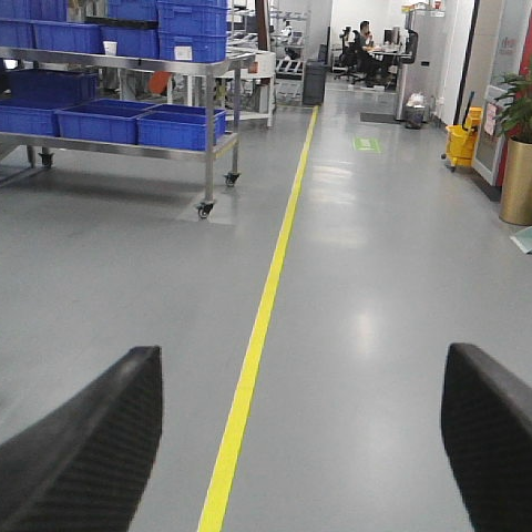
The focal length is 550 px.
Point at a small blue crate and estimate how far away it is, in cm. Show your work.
Position in the image: (78, 38)
Edge pixels: (36, 34), (101, 39)
Size in the image = sqrt((101 - 36)^2 + (39 - 34)^2) = 65 px
Physical size: about 35.7 cm
Depth = focal length * physical size / size in the image = 550 * 35.7 / 65 = 302.1 cm
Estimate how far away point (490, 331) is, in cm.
228.2
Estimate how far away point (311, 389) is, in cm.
183.3
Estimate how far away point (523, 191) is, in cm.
354.1
